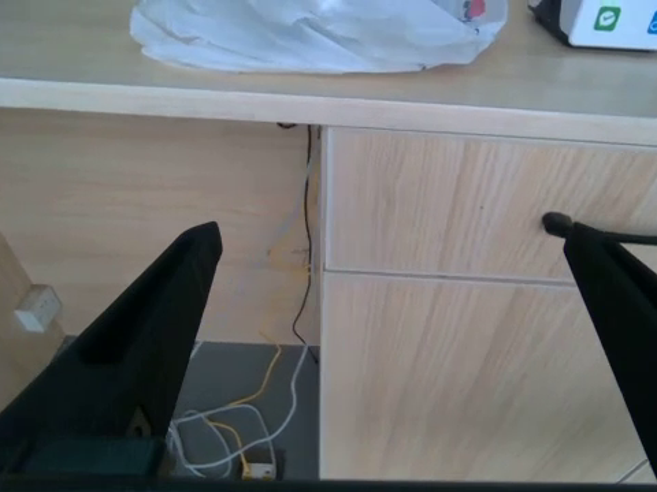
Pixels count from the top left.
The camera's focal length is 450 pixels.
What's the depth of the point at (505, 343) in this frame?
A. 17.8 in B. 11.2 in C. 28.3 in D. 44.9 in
A

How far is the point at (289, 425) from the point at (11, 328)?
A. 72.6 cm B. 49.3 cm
A

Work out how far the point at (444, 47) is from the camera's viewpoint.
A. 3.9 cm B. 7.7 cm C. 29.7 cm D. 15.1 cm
C

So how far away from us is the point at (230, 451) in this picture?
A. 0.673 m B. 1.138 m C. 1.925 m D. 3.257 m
B

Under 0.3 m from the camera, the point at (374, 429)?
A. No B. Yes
A

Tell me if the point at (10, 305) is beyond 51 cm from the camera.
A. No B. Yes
B

